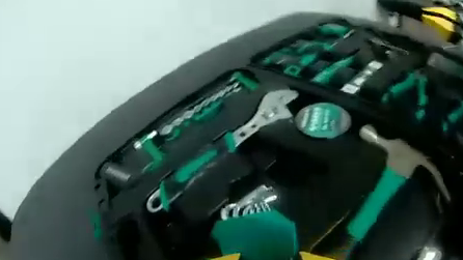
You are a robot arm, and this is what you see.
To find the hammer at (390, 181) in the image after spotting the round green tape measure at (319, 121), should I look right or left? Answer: Right.
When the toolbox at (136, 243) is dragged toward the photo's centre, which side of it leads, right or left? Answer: Right.
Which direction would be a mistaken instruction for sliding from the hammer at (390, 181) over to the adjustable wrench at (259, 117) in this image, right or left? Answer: Right.
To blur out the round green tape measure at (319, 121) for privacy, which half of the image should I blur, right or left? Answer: Right.
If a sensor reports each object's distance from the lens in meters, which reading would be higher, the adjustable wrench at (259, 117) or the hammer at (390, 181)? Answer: The adjustable wrench.
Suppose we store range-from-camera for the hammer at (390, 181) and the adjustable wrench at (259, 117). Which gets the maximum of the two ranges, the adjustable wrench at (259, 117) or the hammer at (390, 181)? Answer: The adjustable wrench.
